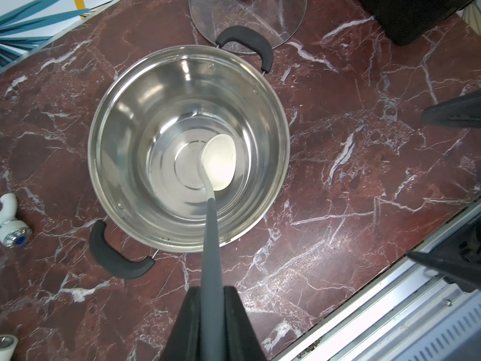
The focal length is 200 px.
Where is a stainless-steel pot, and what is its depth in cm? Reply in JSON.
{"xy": [192, 93], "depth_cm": 33.5}
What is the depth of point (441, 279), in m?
0.33
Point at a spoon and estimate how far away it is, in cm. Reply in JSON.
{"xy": [216, 164], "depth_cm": 29.7}
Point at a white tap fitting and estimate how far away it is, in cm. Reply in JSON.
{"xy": [11, 231], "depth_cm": 33.3}
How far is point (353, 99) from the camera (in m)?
0.39
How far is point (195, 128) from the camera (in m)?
0.38
